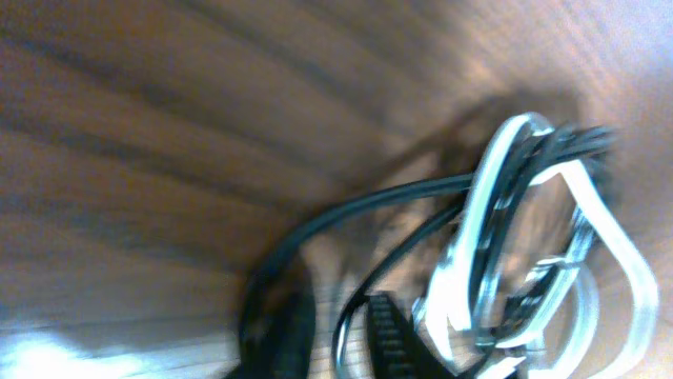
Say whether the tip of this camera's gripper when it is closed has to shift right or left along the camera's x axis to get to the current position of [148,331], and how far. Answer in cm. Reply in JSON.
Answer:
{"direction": "left", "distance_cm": 4.0}

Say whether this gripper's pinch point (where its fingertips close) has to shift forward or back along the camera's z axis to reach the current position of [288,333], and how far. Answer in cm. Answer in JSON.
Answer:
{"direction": "back", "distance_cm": 2.3}

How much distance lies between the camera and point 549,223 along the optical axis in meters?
0.159

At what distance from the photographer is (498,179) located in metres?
0.106

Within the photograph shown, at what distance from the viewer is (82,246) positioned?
6.1 cm

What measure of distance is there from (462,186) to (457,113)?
0.022 m

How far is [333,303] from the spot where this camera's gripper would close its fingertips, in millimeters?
6

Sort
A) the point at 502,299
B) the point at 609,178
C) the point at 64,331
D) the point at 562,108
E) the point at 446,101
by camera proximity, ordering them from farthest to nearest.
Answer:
1. the point at 609,178
2. the point at 502,299
3. the point at 562,108
4. the point at 446,101
5. the point at 64,331

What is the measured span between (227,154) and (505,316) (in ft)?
0.484

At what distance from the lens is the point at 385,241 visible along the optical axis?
10.3cm

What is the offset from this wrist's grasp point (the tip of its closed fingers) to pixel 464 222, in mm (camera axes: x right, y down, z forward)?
(40, -23, 12)

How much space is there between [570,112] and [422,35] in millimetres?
87

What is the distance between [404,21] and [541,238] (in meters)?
0.129

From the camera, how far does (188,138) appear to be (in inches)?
2.49

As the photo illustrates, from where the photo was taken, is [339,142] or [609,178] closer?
[339,142]

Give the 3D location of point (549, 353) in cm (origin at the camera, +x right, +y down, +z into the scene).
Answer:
(13.8, 10.7, 22.2)

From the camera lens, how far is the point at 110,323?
6.8cm

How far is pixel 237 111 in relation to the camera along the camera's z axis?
0.066m

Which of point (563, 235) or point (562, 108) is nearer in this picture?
point (562, 108)

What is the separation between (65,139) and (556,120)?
0.149m

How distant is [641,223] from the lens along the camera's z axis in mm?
243

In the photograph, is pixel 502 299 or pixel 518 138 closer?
pixel 518 138

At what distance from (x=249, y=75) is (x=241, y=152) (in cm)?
1.5

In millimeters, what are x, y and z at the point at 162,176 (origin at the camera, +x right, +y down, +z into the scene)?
(-33, -3, 63)

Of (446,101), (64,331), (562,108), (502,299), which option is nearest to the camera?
(64,331)

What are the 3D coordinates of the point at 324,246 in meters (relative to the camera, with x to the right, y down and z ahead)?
(-0.004, 0.015, 0.091)

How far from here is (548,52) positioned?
111 millimetres
